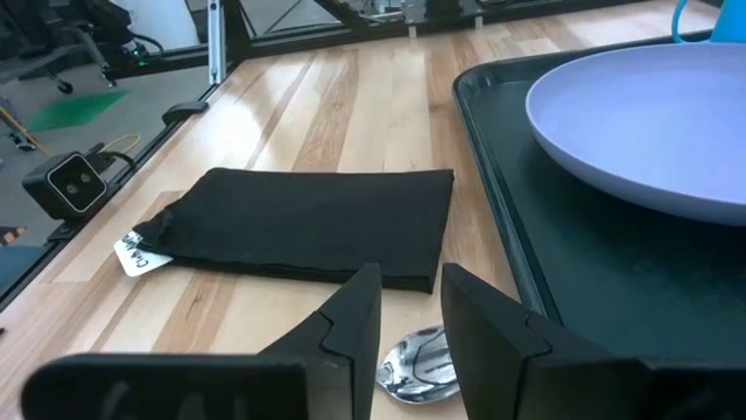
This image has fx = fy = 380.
* **distance from fingertips to the spoon at (408, 362):** 10.5 cm
